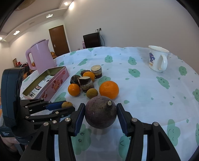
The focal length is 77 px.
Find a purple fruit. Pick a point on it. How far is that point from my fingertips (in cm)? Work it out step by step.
Where the fingertips would meet: at (101, 106), depth ≈ 12.9 cm
Purple fruit: at (100, 112), depth ≈ 9.1 cm
Ahead = object depth - fingertip depth = 9.1 - 12.9 = -3.8 cm
Right of the fingertips ≈ -0.1 cm
Down from the fingertips ≈ -0.3 cm
Straight-line distance = sqrt(ahead^2 + right^2 + down^2) = sqrt((-3.8)^2 + (-0.1)^2 + (-0.3)^2) = 3.8 cm
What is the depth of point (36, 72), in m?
0.44
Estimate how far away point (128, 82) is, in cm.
22.0
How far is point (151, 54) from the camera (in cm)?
23.5
